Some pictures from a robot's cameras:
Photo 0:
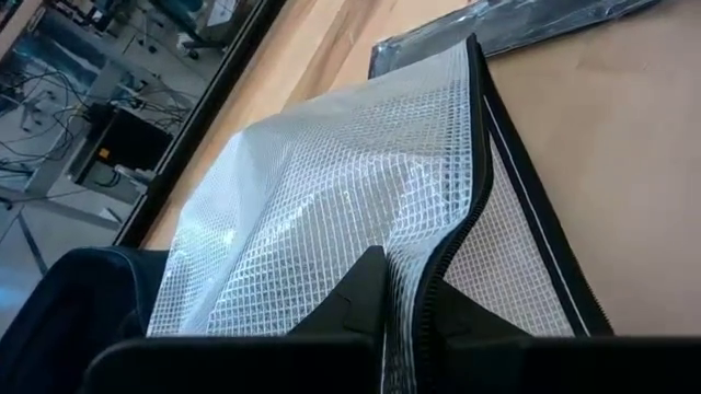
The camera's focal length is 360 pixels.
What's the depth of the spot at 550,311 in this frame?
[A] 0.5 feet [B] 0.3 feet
[A] 0.5 feet
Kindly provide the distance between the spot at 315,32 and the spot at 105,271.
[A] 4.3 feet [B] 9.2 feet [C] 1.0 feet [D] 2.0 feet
[C] 1.0 feet
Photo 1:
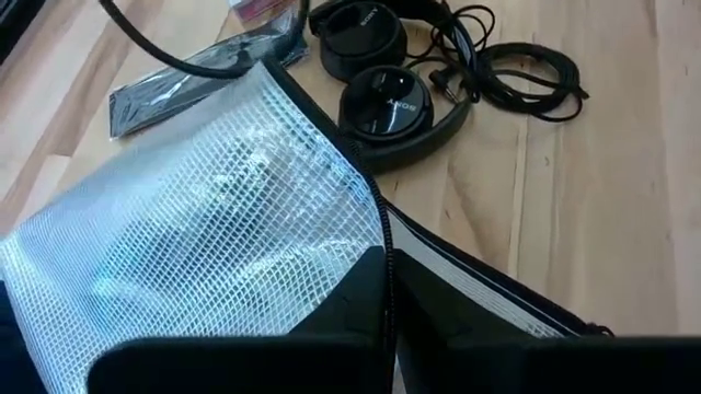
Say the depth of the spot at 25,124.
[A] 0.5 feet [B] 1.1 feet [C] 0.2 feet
[B] 1.1 feet
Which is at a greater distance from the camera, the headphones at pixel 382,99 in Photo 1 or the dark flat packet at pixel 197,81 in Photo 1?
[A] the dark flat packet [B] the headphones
[A] the dark flat packet
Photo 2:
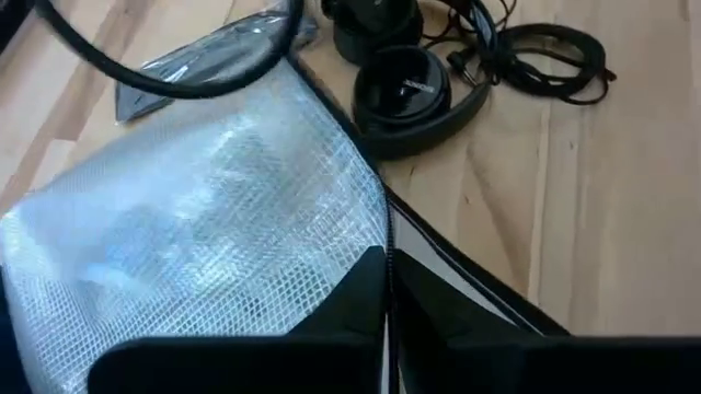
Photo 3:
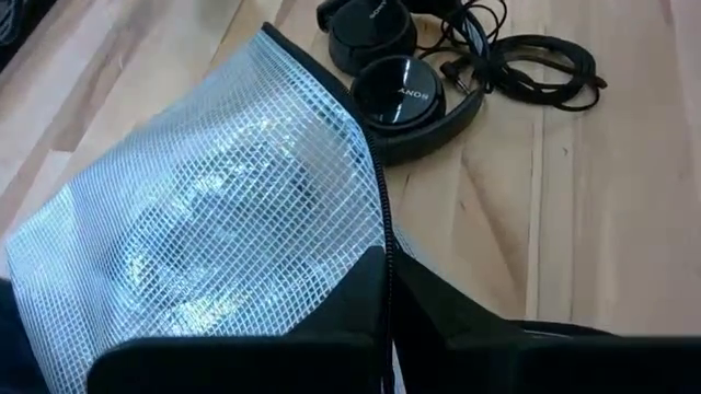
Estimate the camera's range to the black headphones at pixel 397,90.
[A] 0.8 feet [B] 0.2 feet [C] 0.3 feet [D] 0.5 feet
[A] 0.8 feet
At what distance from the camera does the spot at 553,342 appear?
0.1 feet
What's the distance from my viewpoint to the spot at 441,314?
0.2 feet
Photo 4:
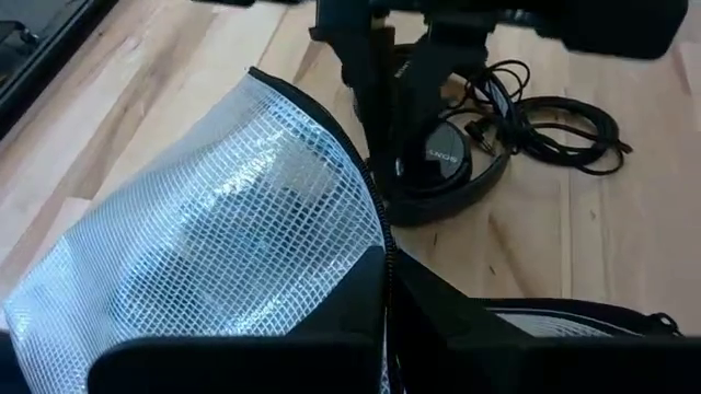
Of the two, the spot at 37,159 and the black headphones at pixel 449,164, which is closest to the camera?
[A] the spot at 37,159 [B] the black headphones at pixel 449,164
[B] the black headphones at pixel 449,164
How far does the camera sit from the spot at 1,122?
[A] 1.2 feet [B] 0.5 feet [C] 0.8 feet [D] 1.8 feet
[A] 1.2 feet
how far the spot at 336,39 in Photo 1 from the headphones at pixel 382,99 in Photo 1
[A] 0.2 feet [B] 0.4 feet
[A] 0.2 feet
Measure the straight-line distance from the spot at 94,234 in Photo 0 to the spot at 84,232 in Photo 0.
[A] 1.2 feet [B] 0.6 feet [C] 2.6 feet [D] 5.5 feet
[B] 0.6 feet
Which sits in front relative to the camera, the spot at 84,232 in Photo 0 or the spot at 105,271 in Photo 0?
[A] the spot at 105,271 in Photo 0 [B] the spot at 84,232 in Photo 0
[A] the spot at 105,271 in Photo 0
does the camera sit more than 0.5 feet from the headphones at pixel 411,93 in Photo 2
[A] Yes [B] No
[A] Yes
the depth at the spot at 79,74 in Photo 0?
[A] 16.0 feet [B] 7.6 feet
[B] 7.6 feet
